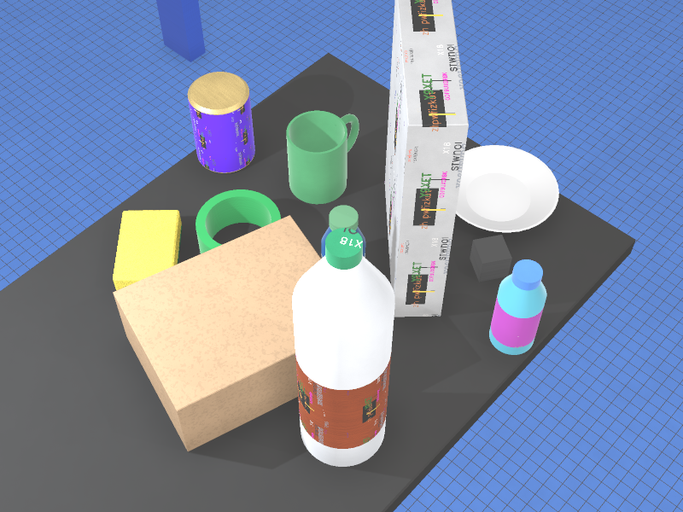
Prompt: Quick one: the can at column 222, row 121 or the spot at pixel column 248, row 328, which is farther out from the camera?
A) the spot at pixel column 248, row 328
B) the can at column 222, row 121
Response: B

Prompt: Quick one: the spot at pixel column 551, row 211 or the box at column 221, row 330, which is farther out from the camera?
A) the box at column 221, row 330
B) the spot at pixel column 551, row 211
Response: B

Prompt: Quick one: the spot at pixel column 61, row 216 or the sponge at column 146, row 245, which is farther out from the camera?
A) the spot at pixel column 61, row 216
B) the sponge at column 146, row 245
Response: A

Prompt: Quick one: the spot at pixel column 36, row 138 or the spot at pixel column 291, row 390, which is farther out from the camera?
A) the spot at pixel column 291, row 390
B) the spot at pixel column 36, row 138
Response: B

